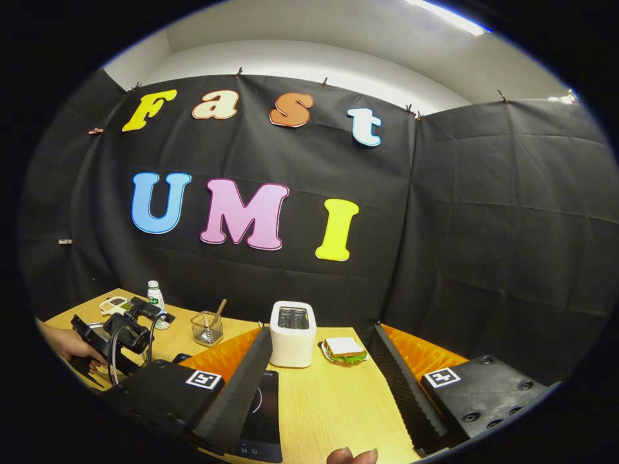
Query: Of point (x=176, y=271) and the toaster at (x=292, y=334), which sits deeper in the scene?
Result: point (x=176, y=271)
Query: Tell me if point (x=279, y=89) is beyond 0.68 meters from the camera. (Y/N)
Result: Y
